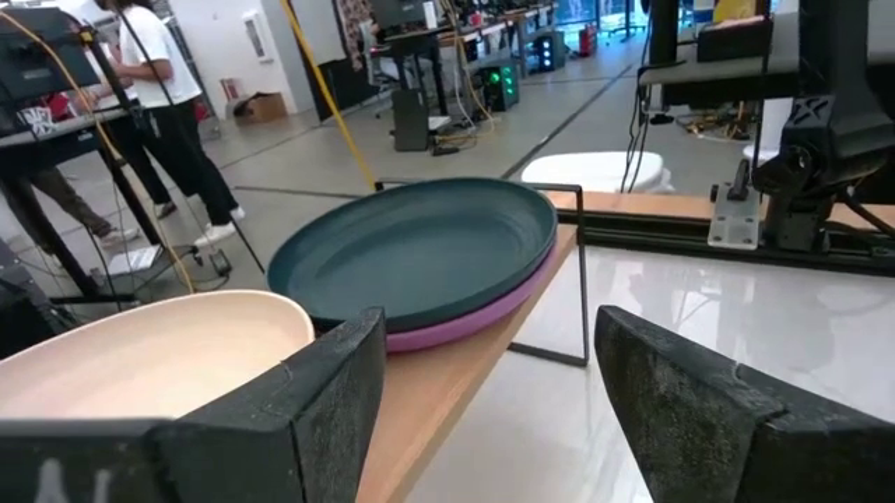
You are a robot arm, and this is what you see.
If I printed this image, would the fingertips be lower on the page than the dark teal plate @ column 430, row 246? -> yes
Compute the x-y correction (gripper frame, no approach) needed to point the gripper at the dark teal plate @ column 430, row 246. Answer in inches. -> 1.1 in to the left and 2.2 in down
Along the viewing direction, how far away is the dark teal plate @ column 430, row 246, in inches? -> 13.5 in
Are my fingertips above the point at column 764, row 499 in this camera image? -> yes
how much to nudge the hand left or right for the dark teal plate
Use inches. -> 1.1 in to the left
